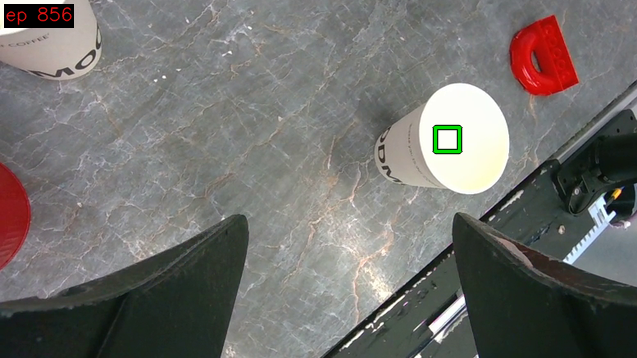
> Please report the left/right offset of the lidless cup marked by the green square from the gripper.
Right: 76 mm.
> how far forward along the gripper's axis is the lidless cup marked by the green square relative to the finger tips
117 mm.
